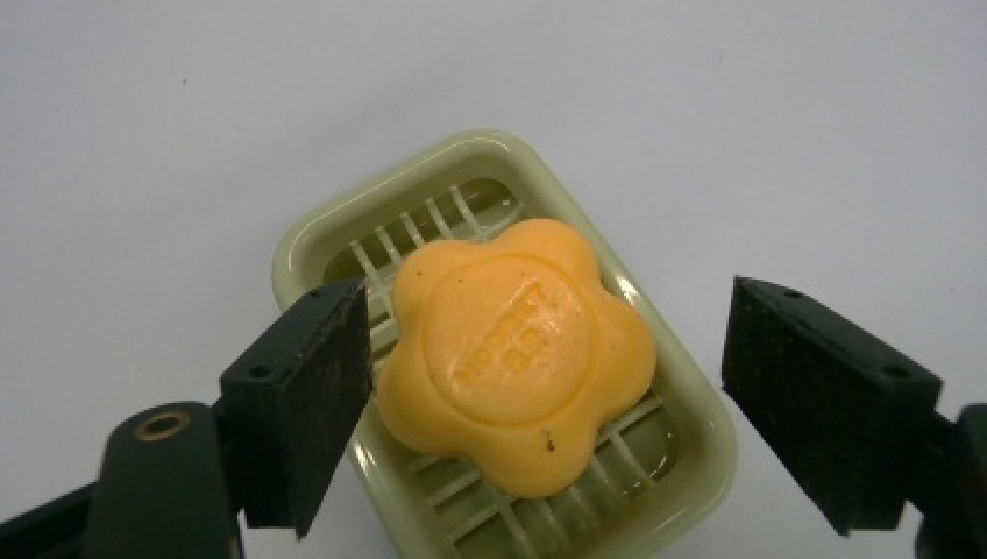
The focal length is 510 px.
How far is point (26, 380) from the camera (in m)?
0.164
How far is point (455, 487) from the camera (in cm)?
13.2
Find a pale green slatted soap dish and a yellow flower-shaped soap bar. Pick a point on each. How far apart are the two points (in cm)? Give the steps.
Pale green slatted soap dish: at (478, 185), depth ~ 16.0 cm
Yellow flower-shaped soap bar: at (520, 366), depth ~ 10.7 cm
Difference in the image plane ~ 4.9 cm
Depth difference = 16.0 - 10.7 = 5.3 cm
Distance = sqrt(difference in the image plane**2 + depth difference**2) = sqrt(4.9**2 + 5.3**2) = 7.2 cm
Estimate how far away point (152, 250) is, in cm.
17.8
